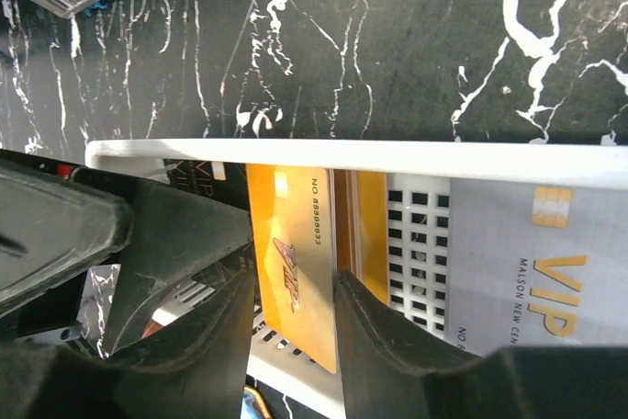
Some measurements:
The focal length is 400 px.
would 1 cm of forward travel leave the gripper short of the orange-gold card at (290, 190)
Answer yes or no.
Yes.
